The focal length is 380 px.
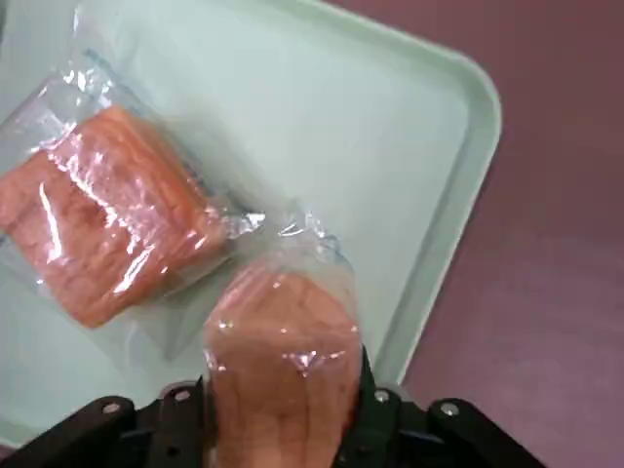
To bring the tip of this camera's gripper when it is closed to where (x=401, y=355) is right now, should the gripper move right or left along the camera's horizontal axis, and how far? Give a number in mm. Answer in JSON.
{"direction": "right", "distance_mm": 55}

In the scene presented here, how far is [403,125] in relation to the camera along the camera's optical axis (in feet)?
0.63

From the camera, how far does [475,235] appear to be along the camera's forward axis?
0.647 feet

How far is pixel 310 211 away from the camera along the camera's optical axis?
7.75 inches

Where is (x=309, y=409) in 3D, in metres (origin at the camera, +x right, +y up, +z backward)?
(-0.001, -0.048, -0.106)

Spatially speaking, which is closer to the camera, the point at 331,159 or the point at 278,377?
the point at 278,377

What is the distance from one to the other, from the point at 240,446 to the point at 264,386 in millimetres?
19

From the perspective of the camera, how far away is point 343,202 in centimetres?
19.6

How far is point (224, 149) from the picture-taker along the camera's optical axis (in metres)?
0.19

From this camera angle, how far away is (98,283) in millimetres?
154

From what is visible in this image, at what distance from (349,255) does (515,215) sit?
0.291ft

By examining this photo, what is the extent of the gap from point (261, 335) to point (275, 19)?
6.24 inches

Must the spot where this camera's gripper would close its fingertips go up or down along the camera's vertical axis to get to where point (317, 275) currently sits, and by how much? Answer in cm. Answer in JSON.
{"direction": "up", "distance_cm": 3.7}

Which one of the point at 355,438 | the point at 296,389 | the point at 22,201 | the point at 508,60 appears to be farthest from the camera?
the point at 508,60

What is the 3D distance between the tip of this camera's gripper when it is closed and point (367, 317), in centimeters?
6.0

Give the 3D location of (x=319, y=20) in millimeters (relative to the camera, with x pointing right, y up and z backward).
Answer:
(3, 108, -185)

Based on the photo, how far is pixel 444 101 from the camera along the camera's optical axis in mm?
191

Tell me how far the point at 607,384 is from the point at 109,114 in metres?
0.28

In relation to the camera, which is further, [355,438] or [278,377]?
[278,377]

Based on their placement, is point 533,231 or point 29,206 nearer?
point 29,206

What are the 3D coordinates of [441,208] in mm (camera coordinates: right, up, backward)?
(66, 16, -195)

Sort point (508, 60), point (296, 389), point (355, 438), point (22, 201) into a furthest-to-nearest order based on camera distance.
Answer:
point (508, 60), point (22, 201), point (296, 389), point (355, 438)

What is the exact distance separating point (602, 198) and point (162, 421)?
0.22m

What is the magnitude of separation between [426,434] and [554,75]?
186mm

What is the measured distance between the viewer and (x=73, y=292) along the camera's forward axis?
0.15 m

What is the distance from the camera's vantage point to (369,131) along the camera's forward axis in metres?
0.19

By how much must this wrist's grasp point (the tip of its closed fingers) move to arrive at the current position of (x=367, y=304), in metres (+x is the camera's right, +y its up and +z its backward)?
(0.037, 0.016, -0.045)
